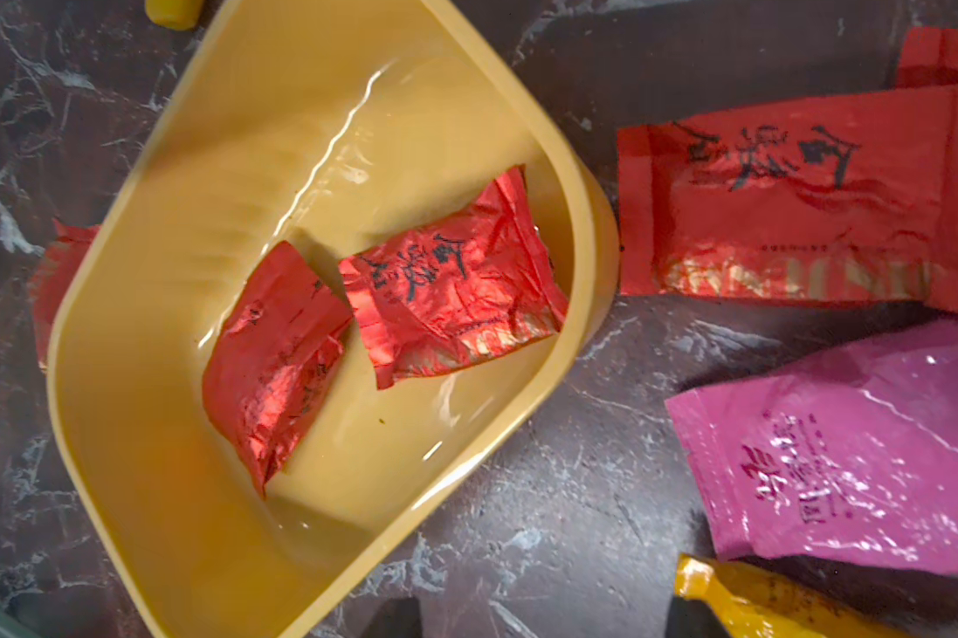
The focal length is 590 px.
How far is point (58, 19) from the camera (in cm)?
34.8
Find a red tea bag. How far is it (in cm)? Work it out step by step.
Position in the image: (452, 291)
Opposite edges: (432, 223), (479, 362)
Apparent size = √((479 − 432)² + (362 − 223)²) = 147 px
True size ≈ 4.9 cm
Depth = focal length × true size ÷ apparent size = 590 × 4.9 ÷ 147 = 19.7 cm
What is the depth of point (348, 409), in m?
0.269
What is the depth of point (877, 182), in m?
0.158
